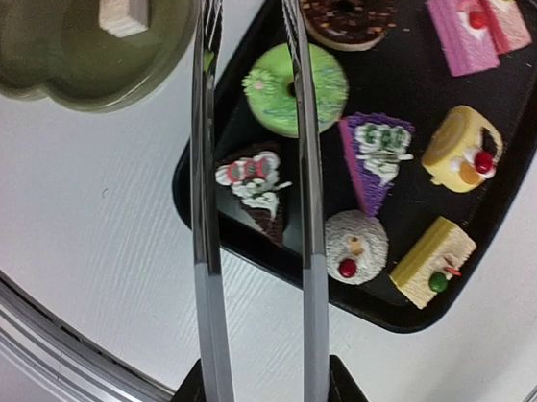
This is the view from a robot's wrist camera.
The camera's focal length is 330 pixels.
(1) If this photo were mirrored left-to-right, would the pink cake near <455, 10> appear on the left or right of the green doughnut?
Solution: left
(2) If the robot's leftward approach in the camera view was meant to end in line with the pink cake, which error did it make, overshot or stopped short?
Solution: overshot
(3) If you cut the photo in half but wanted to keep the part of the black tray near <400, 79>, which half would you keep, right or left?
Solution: right
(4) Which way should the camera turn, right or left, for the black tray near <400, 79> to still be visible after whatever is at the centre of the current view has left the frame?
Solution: right
